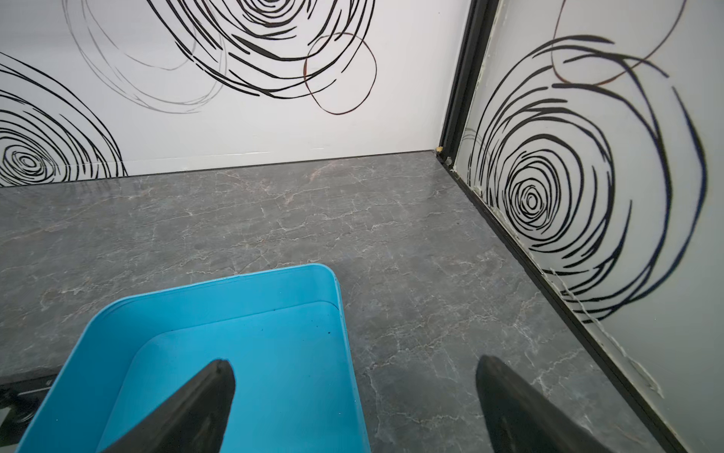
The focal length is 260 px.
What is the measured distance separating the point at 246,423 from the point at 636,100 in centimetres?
40.4

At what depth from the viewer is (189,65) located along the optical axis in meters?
0.379

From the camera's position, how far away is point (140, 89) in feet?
1.264

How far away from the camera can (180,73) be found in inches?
15.08

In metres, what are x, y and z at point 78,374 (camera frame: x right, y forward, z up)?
(-0.187, 0.162, -0.091)

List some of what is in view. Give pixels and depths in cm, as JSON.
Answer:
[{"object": "blue tray", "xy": [234, 289], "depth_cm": 21.3}]

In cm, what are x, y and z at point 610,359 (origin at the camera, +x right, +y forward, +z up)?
(25.4, 27.1, -12.7)

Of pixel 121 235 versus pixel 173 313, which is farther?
pixel 121 235

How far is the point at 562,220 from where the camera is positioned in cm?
31.1

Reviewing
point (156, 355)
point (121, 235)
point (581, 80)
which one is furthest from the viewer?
point (121, 235)

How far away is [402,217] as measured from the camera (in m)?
0.352

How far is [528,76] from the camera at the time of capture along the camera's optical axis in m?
0.337

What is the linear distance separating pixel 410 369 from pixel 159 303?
0.692ft

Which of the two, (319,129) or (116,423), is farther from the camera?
(319,129)

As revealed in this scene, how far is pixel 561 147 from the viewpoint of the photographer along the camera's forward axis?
30.2 centimetres

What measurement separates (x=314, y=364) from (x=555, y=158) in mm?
342

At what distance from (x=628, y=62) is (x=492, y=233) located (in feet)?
0.618

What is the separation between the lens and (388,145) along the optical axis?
510mm
